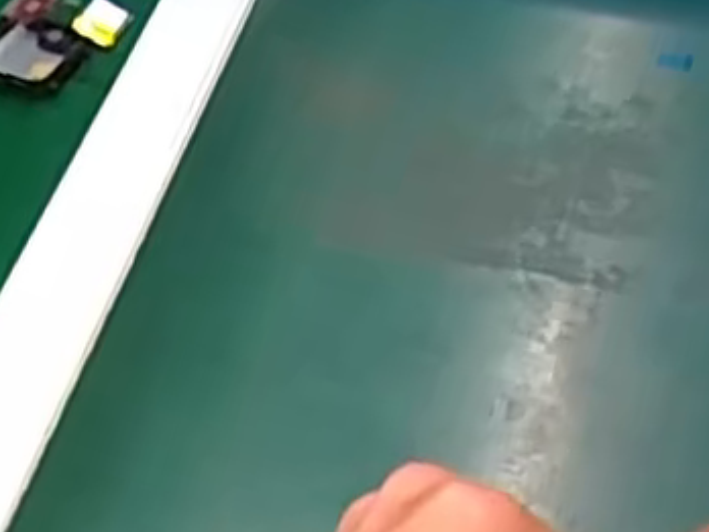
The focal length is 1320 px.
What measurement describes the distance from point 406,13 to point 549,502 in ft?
0.77

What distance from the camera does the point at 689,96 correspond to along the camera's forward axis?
53.0 cm

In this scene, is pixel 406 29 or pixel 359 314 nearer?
pixel 359 314

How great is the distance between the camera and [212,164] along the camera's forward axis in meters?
0.48

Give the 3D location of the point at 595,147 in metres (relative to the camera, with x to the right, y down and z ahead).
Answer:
(0.095, -0.046, 0.516)

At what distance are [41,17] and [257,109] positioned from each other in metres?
0.12

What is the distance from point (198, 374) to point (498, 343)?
0.10 m

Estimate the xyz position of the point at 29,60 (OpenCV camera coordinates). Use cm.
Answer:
(-13.9, -8.8, 56.0)

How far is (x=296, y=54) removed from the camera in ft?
1.73

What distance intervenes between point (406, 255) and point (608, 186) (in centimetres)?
8.6

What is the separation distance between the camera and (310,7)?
0.55 metres

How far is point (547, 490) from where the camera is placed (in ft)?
1.41

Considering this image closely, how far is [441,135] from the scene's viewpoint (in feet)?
1.69

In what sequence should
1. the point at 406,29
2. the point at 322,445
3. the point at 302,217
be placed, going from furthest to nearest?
the point at 406,29
the point at 302,217
the point at 322,445

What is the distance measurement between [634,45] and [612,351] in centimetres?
15.7

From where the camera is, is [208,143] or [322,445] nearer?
[322,445]

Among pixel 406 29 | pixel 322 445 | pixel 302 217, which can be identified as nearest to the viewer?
pixel 322 445

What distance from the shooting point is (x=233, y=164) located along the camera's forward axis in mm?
483

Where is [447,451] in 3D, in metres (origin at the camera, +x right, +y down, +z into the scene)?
(0.030, 0.059, 0.435)

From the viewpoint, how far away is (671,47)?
552mm

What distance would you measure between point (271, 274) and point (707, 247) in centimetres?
16.0

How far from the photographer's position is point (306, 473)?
16.79 inches
